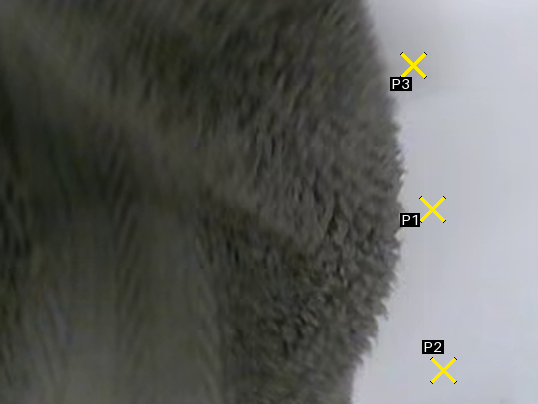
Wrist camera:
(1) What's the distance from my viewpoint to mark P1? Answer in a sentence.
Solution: The range from the camera to mark P1 is 262 mm.
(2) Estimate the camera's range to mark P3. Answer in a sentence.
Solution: The distance between the camera and mark P3 comes out to 270 mm.
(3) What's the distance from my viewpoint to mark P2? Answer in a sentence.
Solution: As far as I can tell, mark P2 is 253 mm from the camera.
